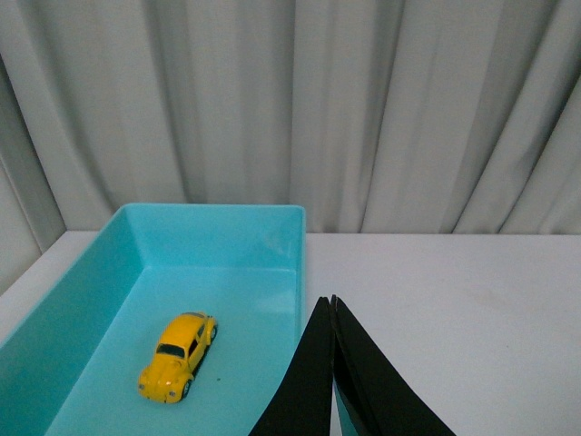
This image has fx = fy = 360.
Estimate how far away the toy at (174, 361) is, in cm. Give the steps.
Physical span ~ 9.7 cm
Edge pixels: (155, 400), (200, 311)
Span in pixels = sqrt((200 - 155)**2 + (400 - 311)**2) = 100 px
Distance from the camera = focal length * physical span / span in pixels = 360 * 9.7 / 100 = 34.9 cm
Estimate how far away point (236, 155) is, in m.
0.52
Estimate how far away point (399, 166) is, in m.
0.52
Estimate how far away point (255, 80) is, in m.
0.46
